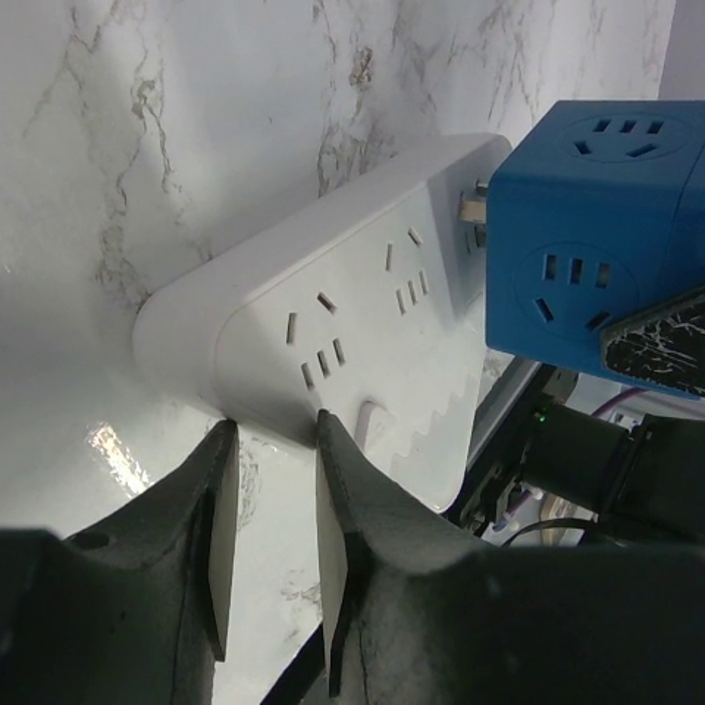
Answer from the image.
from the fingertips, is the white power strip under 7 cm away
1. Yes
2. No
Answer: 1
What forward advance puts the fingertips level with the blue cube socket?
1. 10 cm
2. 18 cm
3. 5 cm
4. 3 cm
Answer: 4
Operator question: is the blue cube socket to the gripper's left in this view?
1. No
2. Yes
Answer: 1
